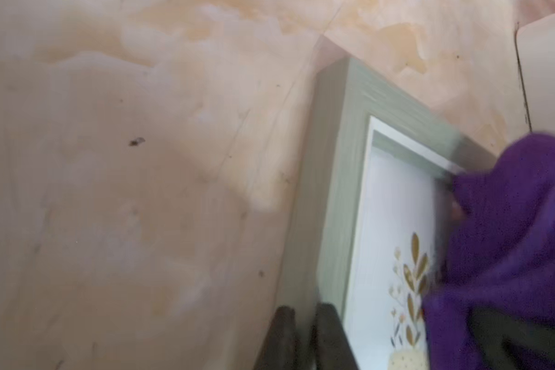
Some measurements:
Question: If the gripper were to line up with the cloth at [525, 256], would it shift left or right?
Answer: right

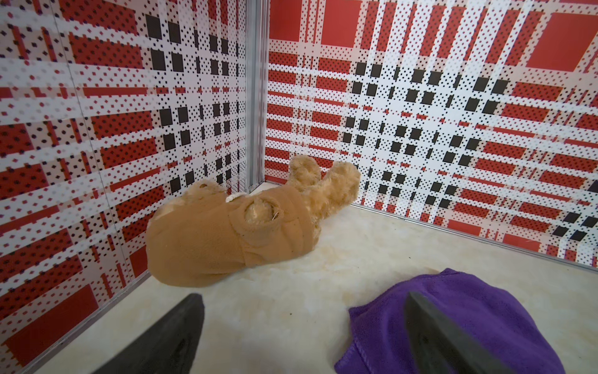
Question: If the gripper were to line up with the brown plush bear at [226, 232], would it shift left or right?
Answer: left

